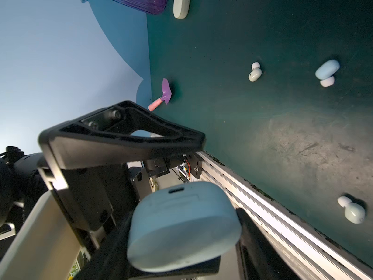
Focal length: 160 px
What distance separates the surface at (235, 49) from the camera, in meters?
I'd say 0.285 meters.
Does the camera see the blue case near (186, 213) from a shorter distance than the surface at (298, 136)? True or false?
True.
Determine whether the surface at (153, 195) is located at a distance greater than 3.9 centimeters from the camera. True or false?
True.
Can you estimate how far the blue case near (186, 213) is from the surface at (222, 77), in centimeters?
About 30.2 centimeters.
